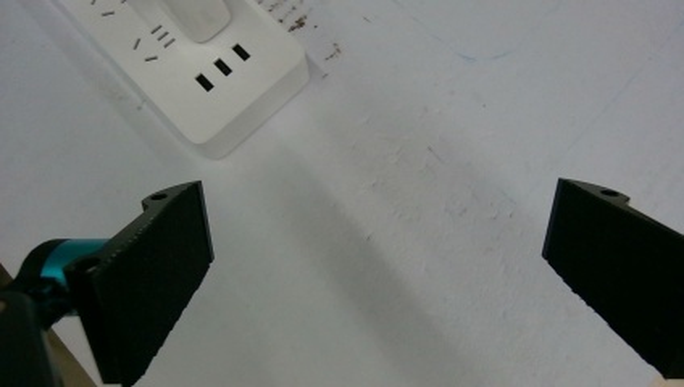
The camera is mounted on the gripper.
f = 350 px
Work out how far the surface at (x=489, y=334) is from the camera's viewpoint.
about 20.4 centimetres
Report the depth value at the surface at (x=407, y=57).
about 23.9 centimetres
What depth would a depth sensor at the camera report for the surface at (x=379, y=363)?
about 20.0 centimetres
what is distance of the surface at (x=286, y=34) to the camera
about 20.9 centimetres
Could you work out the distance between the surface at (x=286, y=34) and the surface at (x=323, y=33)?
about 4.2 centimetres
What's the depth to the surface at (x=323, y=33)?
about 24.1 centimetres
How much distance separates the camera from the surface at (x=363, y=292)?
about 20.7 centimetres
